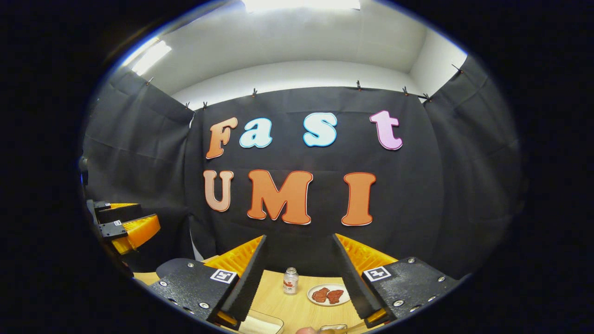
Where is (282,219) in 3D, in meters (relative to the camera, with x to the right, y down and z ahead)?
(-0.080, 0.297, 0.742)

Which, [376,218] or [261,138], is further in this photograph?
[261,138]

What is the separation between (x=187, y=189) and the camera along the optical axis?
88.3 centimetres

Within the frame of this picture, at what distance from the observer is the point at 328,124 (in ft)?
2.670

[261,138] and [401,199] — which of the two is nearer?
[401,199]

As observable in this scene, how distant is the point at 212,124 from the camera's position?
986mm

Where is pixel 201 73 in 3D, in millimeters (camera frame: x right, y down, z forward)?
(-1406, -1602, 1359)

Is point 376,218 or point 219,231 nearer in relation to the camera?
point 376,218

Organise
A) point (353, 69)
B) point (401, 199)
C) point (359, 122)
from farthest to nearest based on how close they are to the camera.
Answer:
point (353, 69) → point (359, 122) → point (401, 199)

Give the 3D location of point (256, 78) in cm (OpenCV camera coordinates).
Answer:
(-45.2, -112.2, 128.4)

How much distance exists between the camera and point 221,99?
4.175 feet

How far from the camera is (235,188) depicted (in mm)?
826

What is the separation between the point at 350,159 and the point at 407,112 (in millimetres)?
603

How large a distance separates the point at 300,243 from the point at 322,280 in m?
0.283

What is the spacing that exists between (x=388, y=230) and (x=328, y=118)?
2.607 ft

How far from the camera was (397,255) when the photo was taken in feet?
1.813

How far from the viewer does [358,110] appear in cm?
80.4

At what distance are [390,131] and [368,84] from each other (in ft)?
2.691

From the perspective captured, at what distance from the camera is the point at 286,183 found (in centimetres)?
77.4

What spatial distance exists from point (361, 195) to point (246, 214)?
639mm

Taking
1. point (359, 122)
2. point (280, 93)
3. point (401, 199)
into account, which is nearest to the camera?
point (401, 199)

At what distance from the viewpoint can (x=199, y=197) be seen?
87.0 cm

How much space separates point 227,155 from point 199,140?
362 mm
